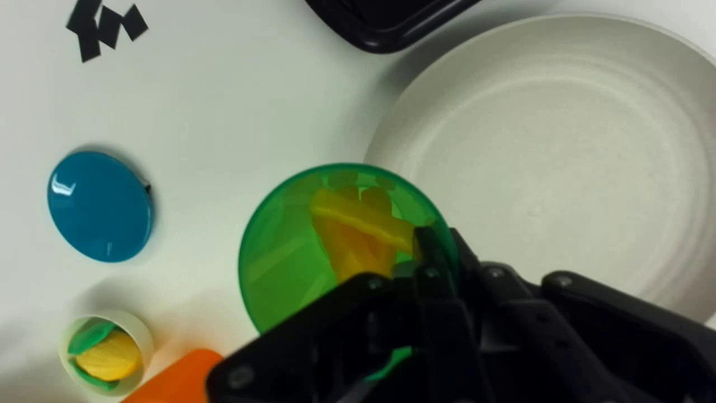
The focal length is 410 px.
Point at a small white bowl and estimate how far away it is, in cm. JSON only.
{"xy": [140, 336], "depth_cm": 36.0}
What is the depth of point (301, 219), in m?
0.182
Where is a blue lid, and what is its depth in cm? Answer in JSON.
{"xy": [100, 206], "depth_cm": 34.8}
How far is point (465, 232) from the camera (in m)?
0.309
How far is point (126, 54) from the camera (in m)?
0.317
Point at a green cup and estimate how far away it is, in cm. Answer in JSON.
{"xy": [273, 263], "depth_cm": 18.3}
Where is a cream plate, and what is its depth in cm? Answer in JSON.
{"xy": [537, 139], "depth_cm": 28.4}
